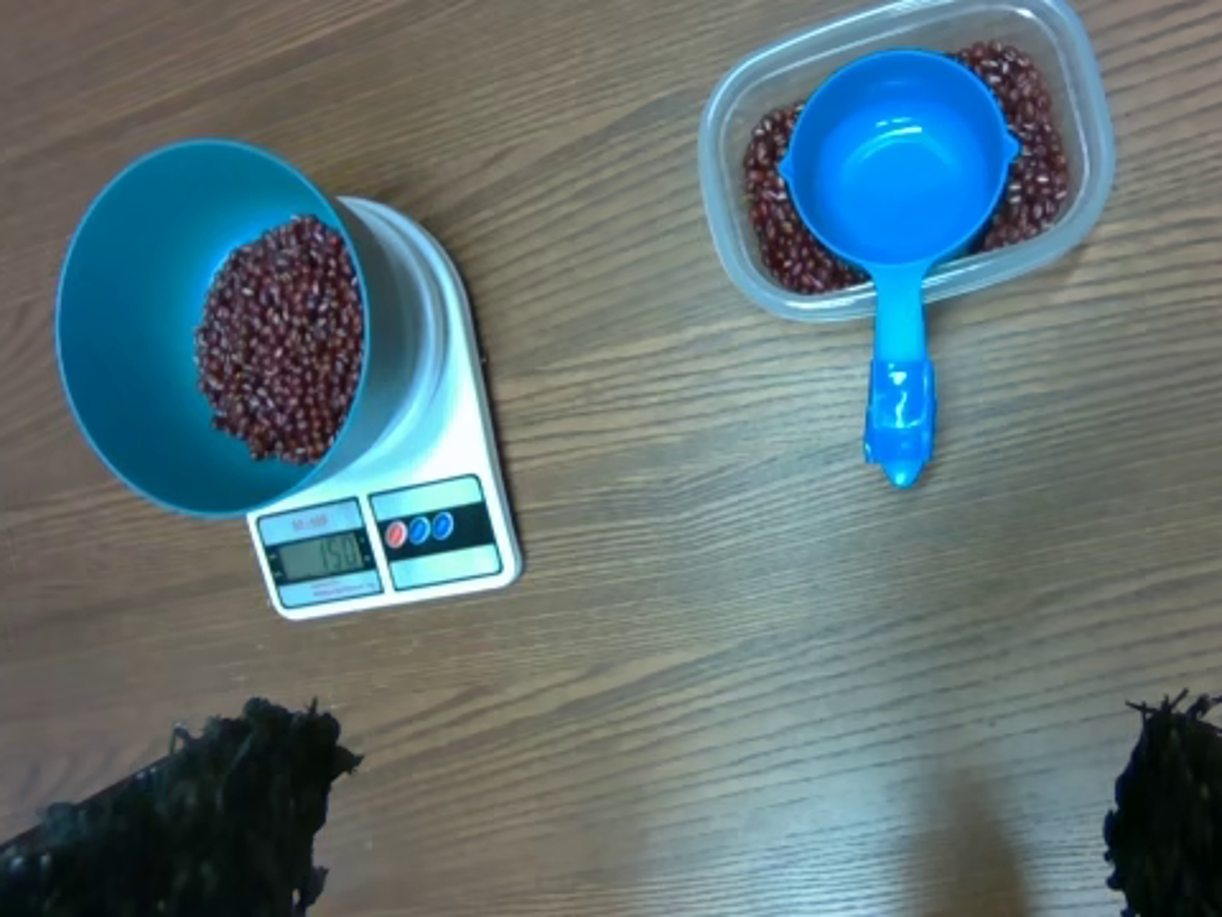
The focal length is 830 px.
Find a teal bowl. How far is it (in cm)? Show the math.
Location: (210, 192)
Edges: (140, 159), (303, 485)
Size in the image = sqrt((303 - 140)**2 + (485 - 159)**2) = 364 px
Actual size ~ 16.4 cm
Depth = focal length * actual size / size in the image = 830 * 16.4 / 364 = 37.4 cm
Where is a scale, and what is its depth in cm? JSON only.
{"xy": [390, 536], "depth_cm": 44.5}
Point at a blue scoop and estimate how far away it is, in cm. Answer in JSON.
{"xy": [905, 149], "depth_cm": 36.9}
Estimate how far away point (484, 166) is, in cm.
44.4
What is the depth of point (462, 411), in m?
0.43
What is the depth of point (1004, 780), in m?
0.40
